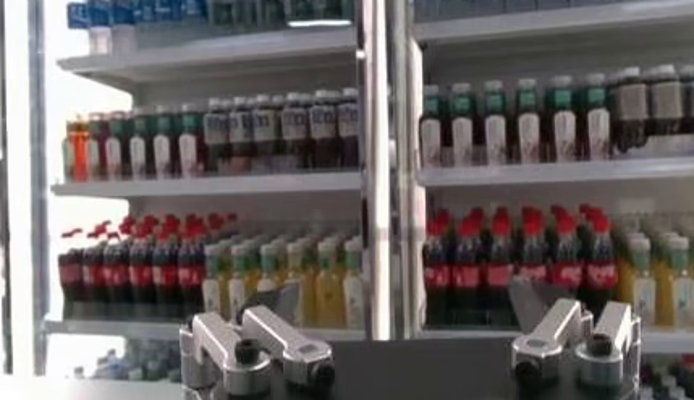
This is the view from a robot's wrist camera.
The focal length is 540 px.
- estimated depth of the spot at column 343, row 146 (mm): 1306
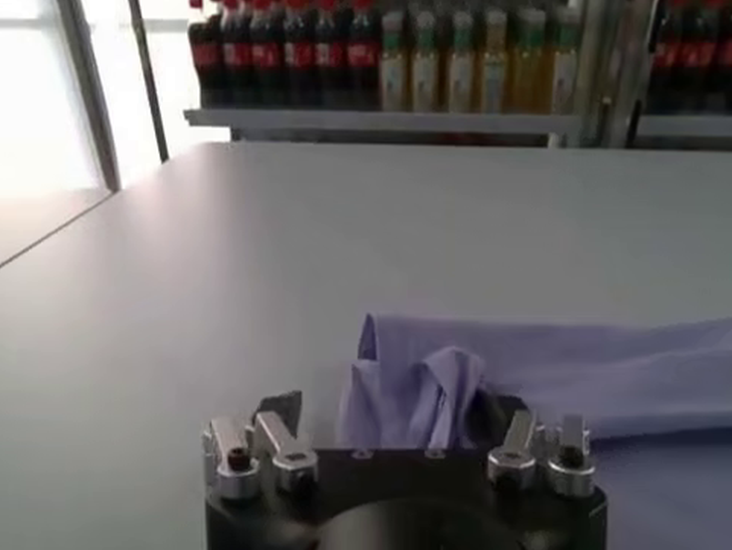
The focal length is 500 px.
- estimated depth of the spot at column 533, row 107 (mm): 1111
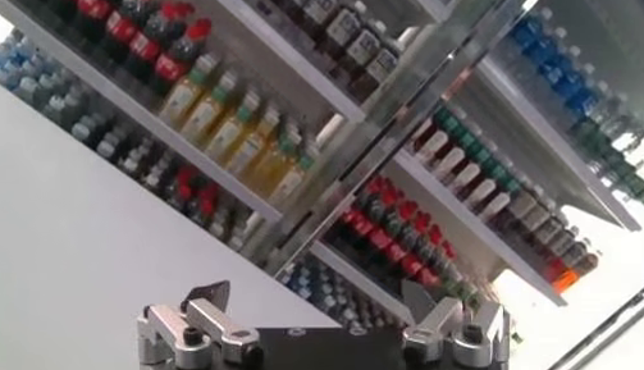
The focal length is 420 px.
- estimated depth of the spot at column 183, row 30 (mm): 1069
